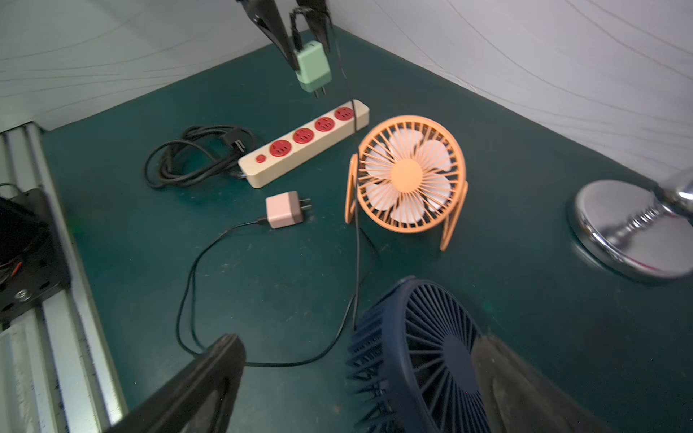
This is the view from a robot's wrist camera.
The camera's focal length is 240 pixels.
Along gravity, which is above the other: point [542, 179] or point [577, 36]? point [577, 36]
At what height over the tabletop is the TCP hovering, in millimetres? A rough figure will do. 197
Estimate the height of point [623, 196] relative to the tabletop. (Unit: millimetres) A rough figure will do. 29
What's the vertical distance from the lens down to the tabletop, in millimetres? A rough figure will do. 303
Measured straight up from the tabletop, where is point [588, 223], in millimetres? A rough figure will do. 23
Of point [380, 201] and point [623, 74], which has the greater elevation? point [623, 74]
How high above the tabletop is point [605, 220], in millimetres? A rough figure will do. 26
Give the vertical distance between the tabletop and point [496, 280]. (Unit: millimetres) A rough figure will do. 0
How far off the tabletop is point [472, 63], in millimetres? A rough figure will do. 57
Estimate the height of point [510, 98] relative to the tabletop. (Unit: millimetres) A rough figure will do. 25
